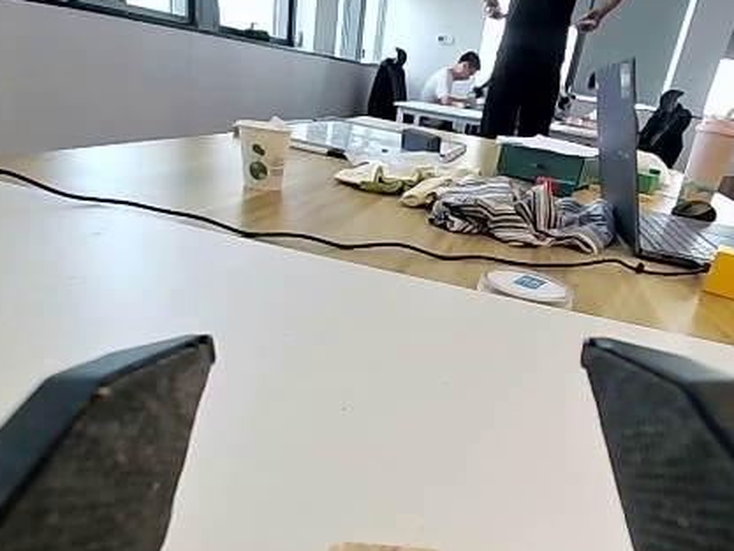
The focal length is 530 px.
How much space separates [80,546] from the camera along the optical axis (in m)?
0.061

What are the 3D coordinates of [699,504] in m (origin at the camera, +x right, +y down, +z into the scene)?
(0.040, 0.027, 0.061)

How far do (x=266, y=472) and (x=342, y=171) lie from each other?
0.704 metres

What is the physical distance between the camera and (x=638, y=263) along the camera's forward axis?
646 mm

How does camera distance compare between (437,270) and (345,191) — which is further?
(345,191)

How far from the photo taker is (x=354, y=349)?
33.5cm

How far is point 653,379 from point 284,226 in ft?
1.783

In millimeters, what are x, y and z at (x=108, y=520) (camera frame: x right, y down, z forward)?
(-32, 31, 66)

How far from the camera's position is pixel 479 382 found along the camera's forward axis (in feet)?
1.032

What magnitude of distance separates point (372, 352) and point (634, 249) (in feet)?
1.651

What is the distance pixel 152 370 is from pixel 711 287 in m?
0.659

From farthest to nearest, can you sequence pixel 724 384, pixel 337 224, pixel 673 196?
1. pixel 673 196
2. pixel 337 224
3. pixel 724 384

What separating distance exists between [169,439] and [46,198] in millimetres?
532

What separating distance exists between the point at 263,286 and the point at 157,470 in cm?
33.0

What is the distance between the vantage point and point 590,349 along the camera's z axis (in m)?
0.090

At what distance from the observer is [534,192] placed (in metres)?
0.705

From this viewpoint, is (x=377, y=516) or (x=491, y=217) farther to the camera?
(x=491, y=217)

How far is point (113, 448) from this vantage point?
0.067 m

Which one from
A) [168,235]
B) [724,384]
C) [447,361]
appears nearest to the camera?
[724,384]

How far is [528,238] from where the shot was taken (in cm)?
66.2

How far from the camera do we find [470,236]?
673 mm

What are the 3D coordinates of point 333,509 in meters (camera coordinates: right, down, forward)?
(-0.013, 0.094, 0.210)

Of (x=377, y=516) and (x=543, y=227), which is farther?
(x=543, y=227)
